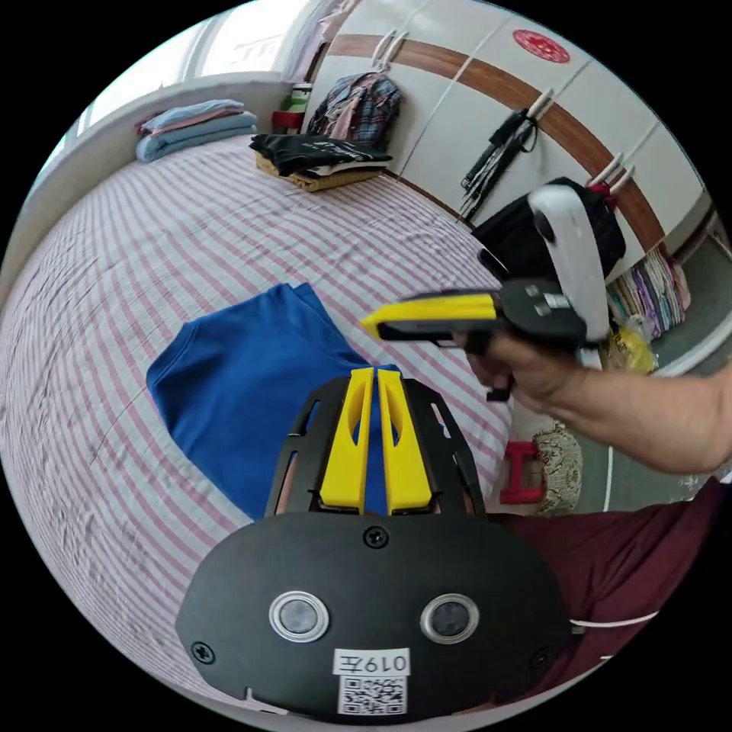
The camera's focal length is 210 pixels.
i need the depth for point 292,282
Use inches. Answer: 13.9 in
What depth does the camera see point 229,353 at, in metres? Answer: 0.255 m
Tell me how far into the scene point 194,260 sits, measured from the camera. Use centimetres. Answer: 30.2 cm
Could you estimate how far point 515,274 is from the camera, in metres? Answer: 1.019 m
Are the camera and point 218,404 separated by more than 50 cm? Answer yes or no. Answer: no
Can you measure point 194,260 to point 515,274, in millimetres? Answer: 1449 mm
